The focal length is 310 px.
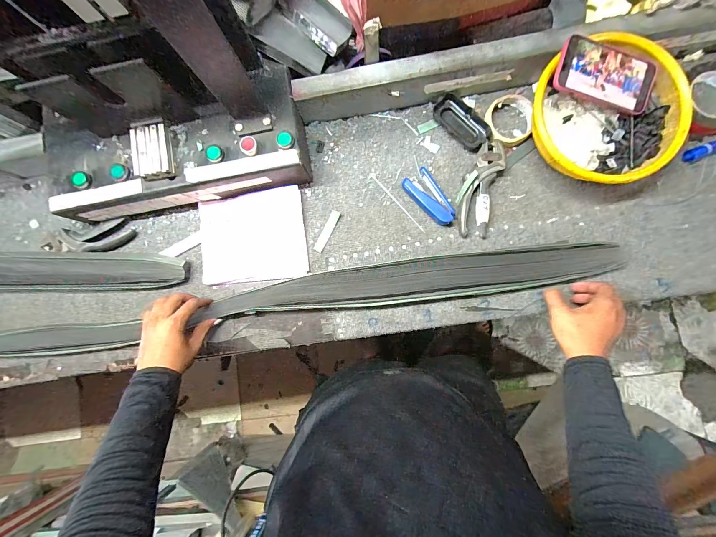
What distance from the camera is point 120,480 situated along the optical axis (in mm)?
359

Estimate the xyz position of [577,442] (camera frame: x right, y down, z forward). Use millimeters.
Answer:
(278, 221, 390)

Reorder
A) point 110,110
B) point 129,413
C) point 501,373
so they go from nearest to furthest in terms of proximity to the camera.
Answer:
point 129,413
point 110,110
point 501,373

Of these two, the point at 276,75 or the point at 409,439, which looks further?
the point at 276,75

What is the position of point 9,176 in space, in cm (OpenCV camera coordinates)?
(-67.1, -17.7, 59.1)

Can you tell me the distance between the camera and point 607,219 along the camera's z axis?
0.534 meters

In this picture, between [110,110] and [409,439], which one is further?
[110,110]

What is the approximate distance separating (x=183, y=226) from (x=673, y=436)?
1.420 meters

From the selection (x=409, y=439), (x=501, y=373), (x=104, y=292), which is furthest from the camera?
(x=501, y=373)

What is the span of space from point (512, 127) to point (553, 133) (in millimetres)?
73

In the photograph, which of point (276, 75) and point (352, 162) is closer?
point (276, 75)

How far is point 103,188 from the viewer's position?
0.540m

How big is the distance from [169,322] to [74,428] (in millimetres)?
1684

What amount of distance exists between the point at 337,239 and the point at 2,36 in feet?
1.616

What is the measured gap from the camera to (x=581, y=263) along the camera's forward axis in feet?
1.740

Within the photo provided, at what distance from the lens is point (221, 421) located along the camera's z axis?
4.601 feet

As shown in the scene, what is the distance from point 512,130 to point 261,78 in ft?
1.478

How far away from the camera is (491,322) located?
1.429 meters

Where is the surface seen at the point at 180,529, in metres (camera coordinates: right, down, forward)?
(-0.449, 0.662, 0.778)

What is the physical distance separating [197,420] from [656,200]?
172.0 centimetres

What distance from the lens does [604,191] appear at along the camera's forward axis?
54.4cm

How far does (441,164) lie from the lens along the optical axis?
0.575 metres

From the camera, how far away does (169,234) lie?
1.970 ft
